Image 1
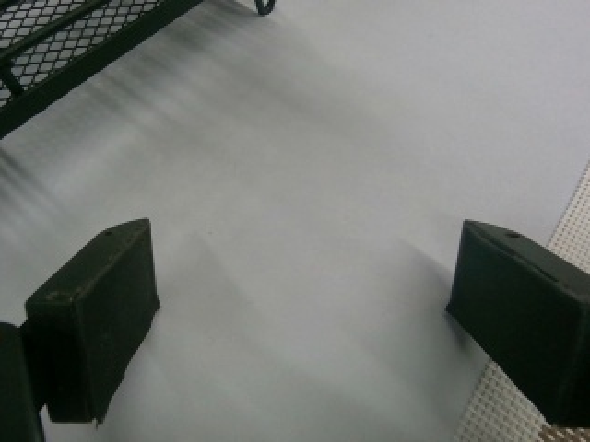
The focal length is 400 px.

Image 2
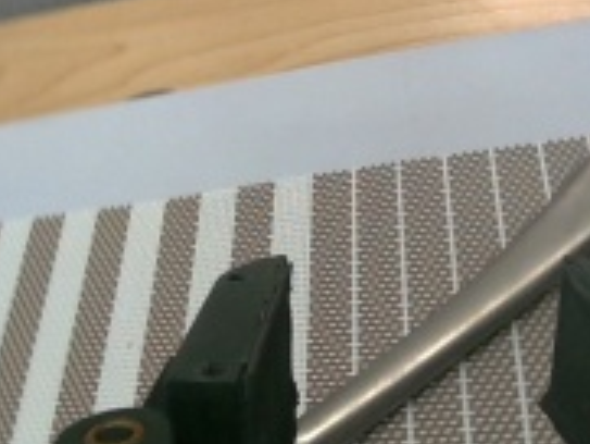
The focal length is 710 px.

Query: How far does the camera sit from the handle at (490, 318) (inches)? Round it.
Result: About 6 inches.
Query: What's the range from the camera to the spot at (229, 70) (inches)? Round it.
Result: Maybe 11 inches.
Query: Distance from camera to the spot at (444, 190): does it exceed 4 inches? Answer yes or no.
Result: Yes
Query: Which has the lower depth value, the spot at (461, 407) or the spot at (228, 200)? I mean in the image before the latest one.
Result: The spot at (461, 407) is nearer the lens.
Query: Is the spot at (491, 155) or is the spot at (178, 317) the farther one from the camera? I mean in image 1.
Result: The spot at (491, 155) is farther.
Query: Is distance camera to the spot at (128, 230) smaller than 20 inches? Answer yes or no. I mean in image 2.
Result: Yes
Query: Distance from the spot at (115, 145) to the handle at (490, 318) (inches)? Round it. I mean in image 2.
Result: Somewhere around 5 inches.
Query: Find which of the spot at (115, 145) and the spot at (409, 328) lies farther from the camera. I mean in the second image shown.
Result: The spot at (115, 145) is further away.
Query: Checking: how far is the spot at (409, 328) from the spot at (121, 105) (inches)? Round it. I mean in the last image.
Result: I'd say 5 inches.
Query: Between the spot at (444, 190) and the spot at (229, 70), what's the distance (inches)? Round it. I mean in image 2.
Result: I get 5 inches.
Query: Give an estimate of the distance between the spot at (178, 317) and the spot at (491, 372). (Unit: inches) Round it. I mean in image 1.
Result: I'd say 3 inches.
